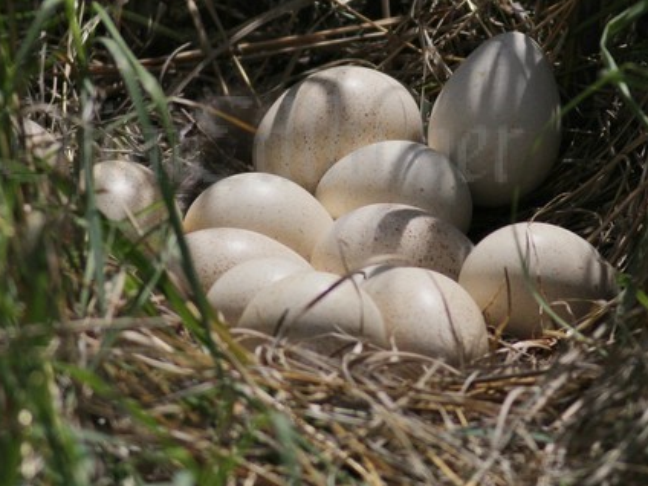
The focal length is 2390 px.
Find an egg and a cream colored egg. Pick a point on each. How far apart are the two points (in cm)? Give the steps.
Egg: at (500, 119), depth ≈ 82.5 cm
Cream colored egg: at (332, 121), depth ≈ 83.9 cm
Difference across the image ≈ 5.8 cm
Depth difference = 83.9 - 82.5 = 1.4 cm
Straight-line distance = √(difference across the image² + depth difference²) = √(5.8² + 1.4²) = 6.0 cm
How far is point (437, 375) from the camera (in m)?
0.743
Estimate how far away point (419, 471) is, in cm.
68.0
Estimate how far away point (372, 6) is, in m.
0.939
